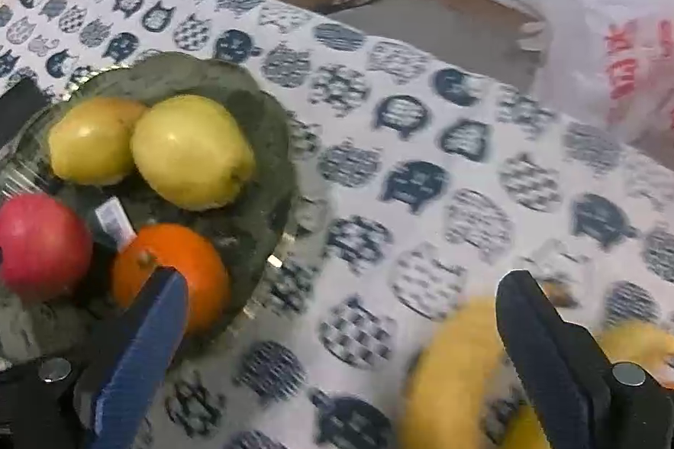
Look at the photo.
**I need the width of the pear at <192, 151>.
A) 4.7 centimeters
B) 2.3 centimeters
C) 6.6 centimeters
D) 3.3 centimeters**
C) 6.6 centimeters

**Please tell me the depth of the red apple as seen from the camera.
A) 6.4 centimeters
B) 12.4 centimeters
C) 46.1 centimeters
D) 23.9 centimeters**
D) 23.9 centimeters

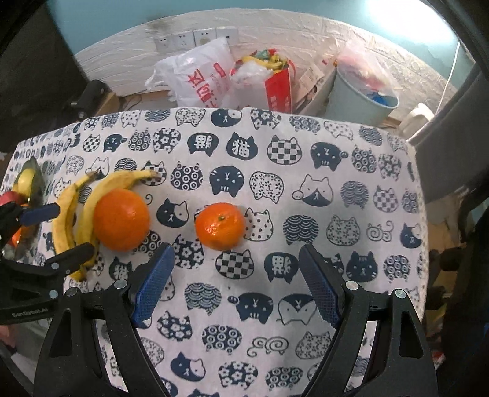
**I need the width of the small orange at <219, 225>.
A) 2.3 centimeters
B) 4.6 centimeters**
B) 4.6 centimeters

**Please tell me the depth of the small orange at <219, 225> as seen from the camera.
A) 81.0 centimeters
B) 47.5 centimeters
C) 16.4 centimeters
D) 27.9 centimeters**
C) 16.4 centimeters

